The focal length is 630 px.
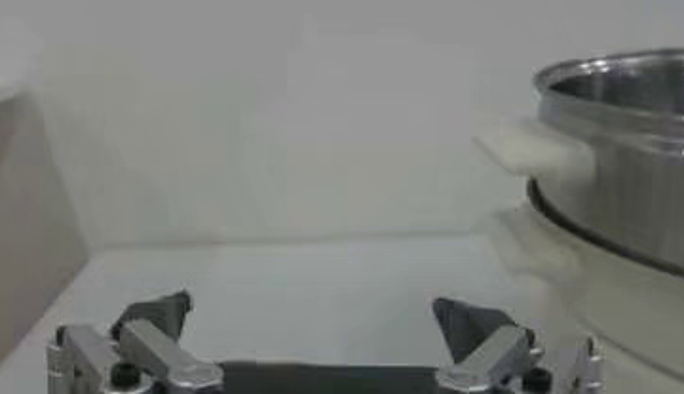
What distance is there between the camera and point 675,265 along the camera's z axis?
0.985 ft

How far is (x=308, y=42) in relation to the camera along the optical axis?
675mm

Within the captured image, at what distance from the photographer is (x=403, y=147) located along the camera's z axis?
71.4 cm

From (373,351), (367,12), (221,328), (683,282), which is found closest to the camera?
(683,282)

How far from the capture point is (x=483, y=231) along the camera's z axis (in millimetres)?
728

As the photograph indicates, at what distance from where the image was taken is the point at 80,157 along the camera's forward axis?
0.701 metres

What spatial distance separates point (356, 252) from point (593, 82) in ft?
1.043

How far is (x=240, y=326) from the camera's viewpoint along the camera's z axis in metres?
0.566

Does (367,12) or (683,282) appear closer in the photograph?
(683,282)

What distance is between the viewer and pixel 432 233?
73.4 centimetres

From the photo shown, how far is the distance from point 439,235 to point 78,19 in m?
0.468

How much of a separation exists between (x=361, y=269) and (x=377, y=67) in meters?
0.219

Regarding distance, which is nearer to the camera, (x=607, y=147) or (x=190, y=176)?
(x=607, y=147)

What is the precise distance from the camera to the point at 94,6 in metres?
0.653

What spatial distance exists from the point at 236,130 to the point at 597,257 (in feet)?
1.501

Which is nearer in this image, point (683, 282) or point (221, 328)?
point (683, 282)

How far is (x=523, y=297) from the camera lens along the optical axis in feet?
1.881

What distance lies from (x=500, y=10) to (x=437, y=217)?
9.39 inches

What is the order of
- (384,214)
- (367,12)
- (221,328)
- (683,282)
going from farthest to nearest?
1. (384,214)
2. (367,12)
3. (221,328)
4. (683,282)

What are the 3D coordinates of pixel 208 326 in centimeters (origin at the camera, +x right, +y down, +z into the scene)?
(-12.3, 11.7, 57.0)

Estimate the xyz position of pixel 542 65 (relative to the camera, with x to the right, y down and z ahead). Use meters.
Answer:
(0.215, -0.142, 0.691)

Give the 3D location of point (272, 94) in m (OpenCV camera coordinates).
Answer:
(-0.078, -0.114, 0.690)

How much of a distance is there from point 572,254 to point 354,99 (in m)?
0.391
